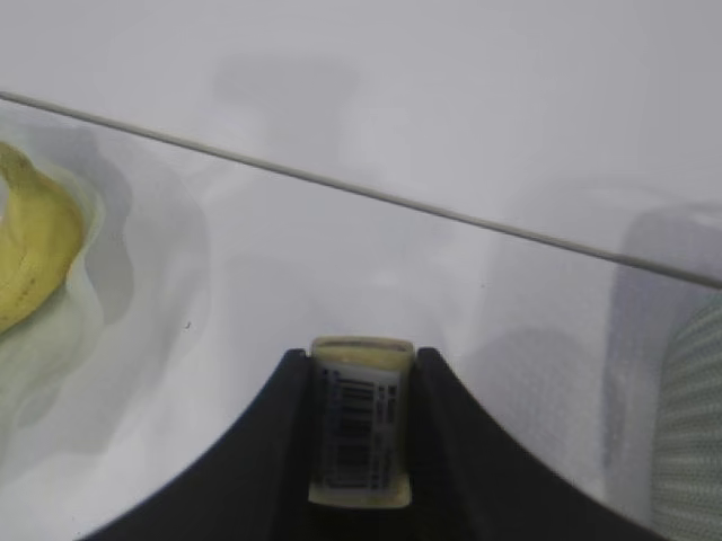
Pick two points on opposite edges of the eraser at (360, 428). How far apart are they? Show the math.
True size ~ 3.4 cm
Edge pixels: (360, 509), (362, 337)
Size in pixels = sqrt((362 - 360)**2 + (509 - 337)**2) = 172 px
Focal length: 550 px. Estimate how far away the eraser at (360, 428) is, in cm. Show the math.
Distance from the camera = focal length * true size / size in pixels = 550 * 3.4 / 172 = 10.9 cm
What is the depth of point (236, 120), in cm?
37.4
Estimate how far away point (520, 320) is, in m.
0.323
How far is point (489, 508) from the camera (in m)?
0.065
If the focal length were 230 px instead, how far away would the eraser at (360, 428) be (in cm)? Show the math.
Distance from the camera = focal length * true size / size in pixels = 230 * 3.4 / 172 = 4.5 cm
